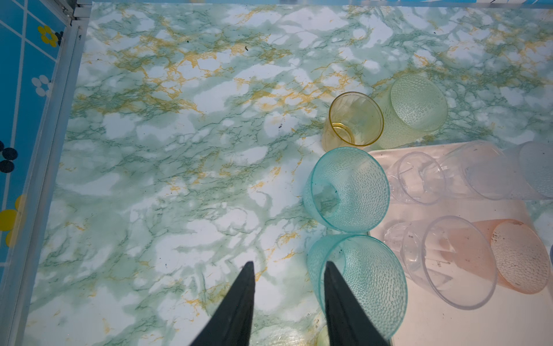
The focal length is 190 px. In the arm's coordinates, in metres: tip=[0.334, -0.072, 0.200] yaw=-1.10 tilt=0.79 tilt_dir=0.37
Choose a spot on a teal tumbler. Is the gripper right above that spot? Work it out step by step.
Teal tumbler: at (386, 293)
Spot straight below the gripper: (272, 244)
Offset right in the image ≈ 0.106 m
Offset up in the image ≈ -0.036 m
Image right, in the arm's axes = (cos(yaw), sin(yaw)) = (cos(-1.10), sin(-1.10)) = (0.454, -0.891)
Image up, in the arm's axes = (-sin(yaw), cos(yaw)) = (0.891, 0.454)
Move = offset right × image right + offset up × image up = 0.106 × (0.454, -0.891) + (-0.036) × (0.891, 0.454) = (0.016, -0.111) m
Target = tip + move = (0.334, -0.072) + (0.016, -0.111) = (0.350, -0.183) m
Distance to move = √(0.016² + (-0.111)²) = 0.112 m
Lined up (within 0.02 m)? 0.112 ≥ 0.02, so no
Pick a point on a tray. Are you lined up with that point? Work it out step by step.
Tray: at (513, 320)
Spot straight below the gripper: (272, 244)
Offset right in the image ≈ 0.342 m
Offset up in the image ≈ -0.100 m
Image right, in the arm's axes = (cos(yaw), sin(yaw)) = (cos(-1.10), sin(-1.10)) = (0.454, -0.891)
Image up, in the arm's axes = (-sin(yaw), cos(yaw)) = (0.891, 0.454)
Move = offset right × image right + offset up × image up = 0.342 × (0.454, -0.891) + (-0.100) × (0.891, 0.454) = (0.066, -0.350) m
Target = tip + move = (0.334, -0.072) + (0.066, -0.350) = (0.400, -0.422) m
Distance to move = √(0.066² + (-0.350)²) = 0.356 m
Lined up (within 0.02 m)? 0.356 ≥ 0.02, so no
